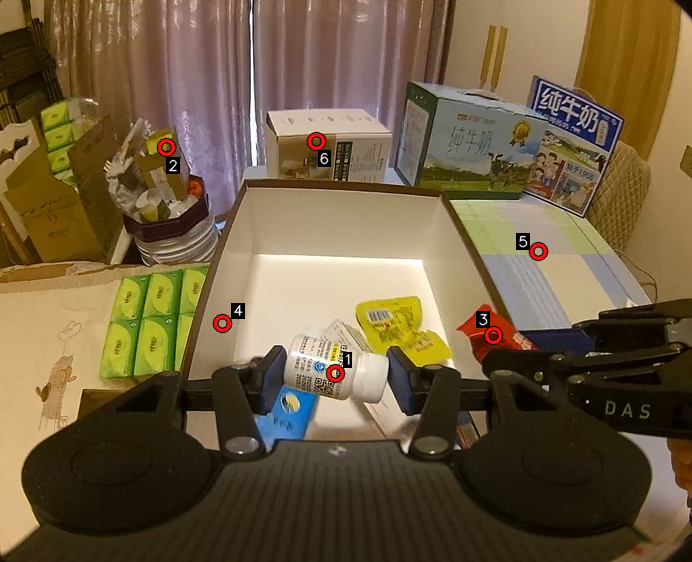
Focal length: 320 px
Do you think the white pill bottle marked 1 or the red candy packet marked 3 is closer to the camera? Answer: white pill bottle
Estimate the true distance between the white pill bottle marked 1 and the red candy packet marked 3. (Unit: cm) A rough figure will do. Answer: 9
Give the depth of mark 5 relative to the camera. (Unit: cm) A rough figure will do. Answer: 48
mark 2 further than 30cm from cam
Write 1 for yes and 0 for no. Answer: 1
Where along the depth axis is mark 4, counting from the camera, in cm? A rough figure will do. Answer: 27
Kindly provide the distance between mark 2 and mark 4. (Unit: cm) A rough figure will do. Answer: 71
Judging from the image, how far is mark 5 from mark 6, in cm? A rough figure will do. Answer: 41
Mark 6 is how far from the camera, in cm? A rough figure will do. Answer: 42
